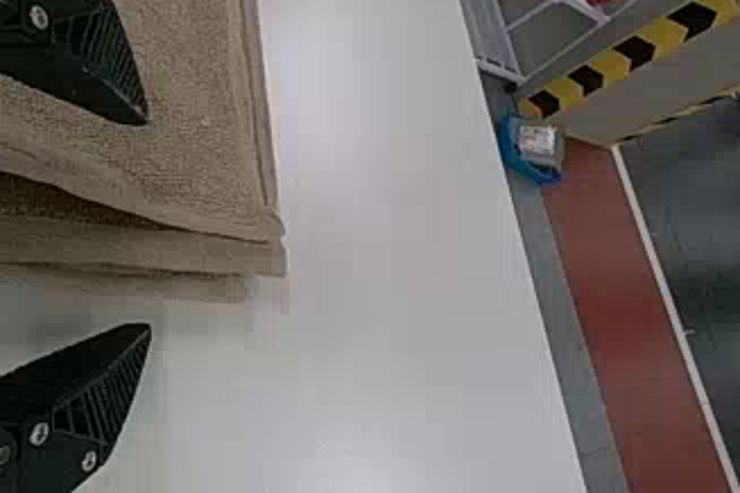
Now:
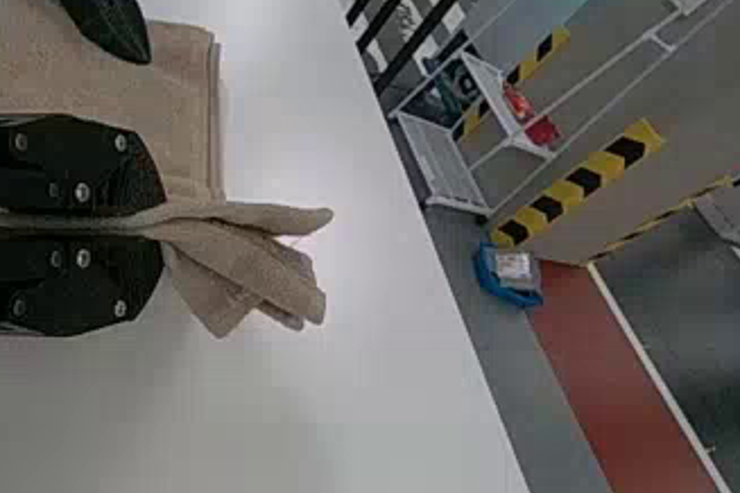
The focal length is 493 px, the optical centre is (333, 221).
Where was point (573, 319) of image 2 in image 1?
[587, 200]
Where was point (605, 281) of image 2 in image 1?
[626, 166]
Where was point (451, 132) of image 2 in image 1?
out of view
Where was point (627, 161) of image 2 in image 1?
[691, 32]
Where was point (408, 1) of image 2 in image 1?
out of view
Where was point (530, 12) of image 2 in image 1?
out of view
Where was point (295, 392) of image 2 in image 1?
[312, 232]
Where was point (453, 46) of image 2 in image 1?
out of view
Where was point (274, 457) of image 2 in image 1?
[285, 301]
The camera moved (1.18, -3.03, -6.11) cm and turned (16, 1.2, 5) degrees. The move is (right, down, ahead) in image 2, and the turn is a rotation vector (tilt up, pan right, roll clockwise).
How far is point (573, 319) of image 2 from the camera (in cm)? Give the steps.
Match in image 1: (587, 200)
Lens distortion: small
With the camera's turn undone = (587, 200) rotated by (-16, -1.2, -5) degrees = (582, 317)
Shift in x = 582 - 573 = 9 px, too small to triangulate
Depth by eye ≈ 236.8 cm
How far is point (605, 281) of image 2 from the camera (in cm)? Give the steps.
Match in image 1: (626, 166)
Lens distortion: small
With the camera's turn undone = (626, 166) rotated by (-16, -1.2, -5) degrees = (613, 279)
Shift in x = 613 - 605 = 8 px, too small to triangulate
Depth by eye ≈ 285.0 cm
